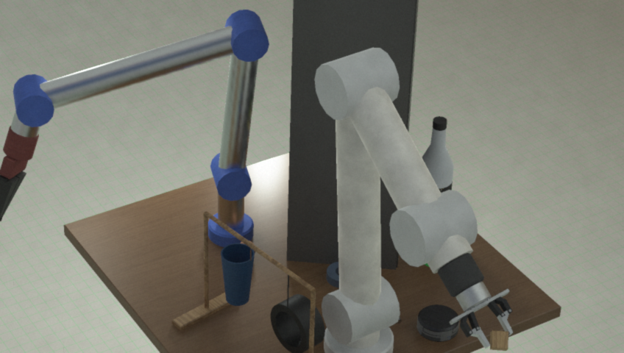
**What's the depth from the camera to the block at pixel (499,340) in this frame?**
9.7 ft

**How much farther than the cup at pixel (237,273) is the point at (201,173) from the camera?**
6.7 ft

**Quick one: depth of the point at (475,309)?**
9.7 ft

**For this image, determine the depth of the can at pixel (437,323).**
11.3 ft

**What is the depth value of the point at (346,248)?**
10.7 ft

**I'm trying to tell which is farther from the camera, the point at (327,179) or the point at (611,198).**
the point at (611,198)

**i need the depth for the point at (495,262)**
12.0 ft

